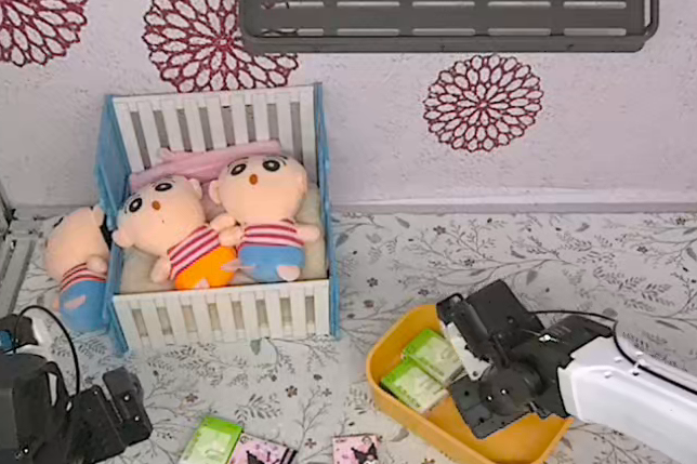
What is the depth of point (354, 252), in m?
1.197
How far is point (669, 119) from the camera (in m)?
1.176
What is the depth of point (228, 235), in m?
1.050
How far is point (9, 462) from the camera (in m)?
0.572
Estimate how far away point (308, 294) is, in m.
1.027
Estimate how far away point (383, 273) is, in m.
1.175
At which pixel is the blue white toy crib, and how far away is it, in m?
(214, 202), 1.070 m
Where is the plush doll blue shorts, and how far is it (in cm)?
(261, 199), 104.9 cm
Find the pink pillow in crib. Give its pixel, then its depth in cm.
(200, 163), 115.2 cm
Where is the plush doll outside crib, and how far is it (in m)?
(75, 240), 1.086 m
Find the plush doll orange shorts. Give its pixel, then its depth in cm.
(170, 223), 103.7 cm
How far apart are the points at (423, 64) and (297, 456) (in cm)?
55.2
